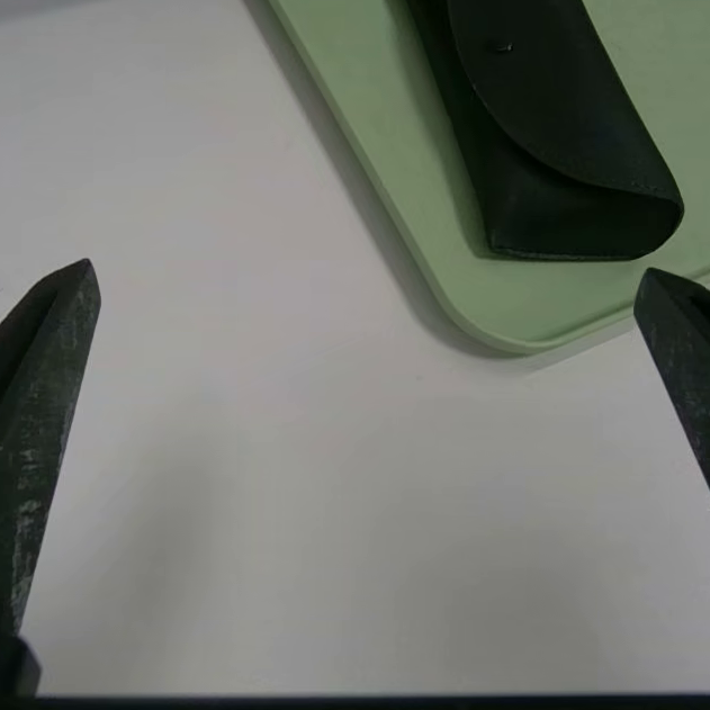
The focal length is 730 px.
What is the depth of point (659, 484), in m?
0.257
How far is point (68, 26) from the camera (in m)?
0.309
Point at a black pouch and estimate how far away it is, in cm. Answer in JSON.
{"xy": [576, 194], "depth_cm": 26.8}
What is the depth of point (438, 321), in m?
0.272
